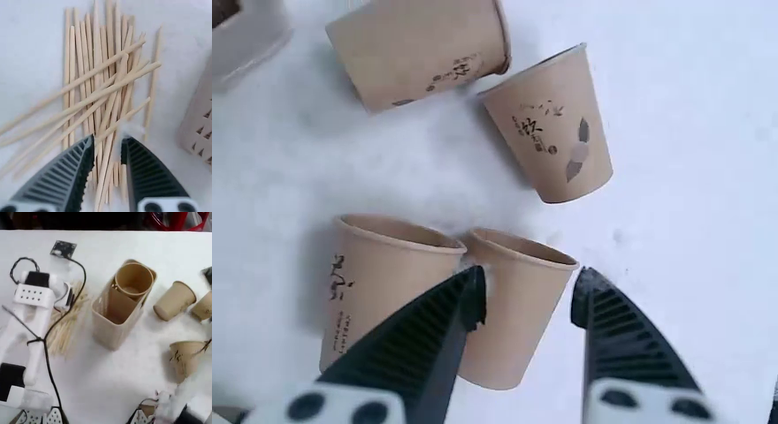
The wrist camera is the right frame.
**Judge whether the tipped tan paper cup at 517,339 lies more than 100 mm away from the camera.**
yes

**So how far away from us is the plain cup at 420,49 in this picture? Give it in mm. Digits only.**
204

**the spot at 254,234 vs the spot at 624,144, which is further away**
spot at 624,144

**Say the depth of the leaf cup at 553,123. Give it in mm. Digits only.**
224

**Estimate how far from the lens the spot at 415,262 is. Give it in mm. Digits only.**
207

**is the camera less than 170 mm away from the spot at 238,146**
no

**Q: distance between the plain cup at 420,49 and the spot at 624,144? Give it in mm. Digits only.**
181

